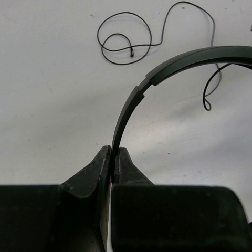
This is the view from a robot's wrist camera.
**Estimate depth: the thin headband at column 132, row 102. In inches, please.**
It's about 4.7 in away.

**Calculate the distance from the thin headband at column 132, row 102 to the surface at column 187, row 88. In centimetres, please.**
It comes to 34.1 cm.

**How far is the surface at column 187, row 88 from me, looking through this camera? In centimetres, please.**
It's 42.9 cm away.

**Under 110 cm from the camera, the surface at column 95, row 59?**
Yes

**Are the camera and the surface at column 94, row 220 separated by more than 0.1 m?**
No

